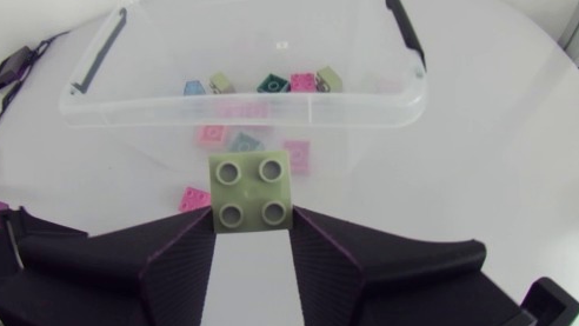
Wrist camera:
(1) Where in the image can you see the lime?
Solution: I can't spot any lime.
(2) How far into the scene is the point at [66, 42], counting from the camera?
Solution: 52.2 cm
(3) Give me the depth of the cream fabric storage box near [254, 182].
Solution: This image doesn't seem to have a cream fabric storage box in it.
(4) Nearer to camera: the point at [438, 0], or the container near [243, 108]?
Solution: the container near [243, 108]
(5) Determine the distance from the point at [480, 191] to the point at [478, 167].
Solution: 3.2 cm
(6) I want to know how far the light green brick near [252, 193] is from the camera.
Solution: 10.0 cm
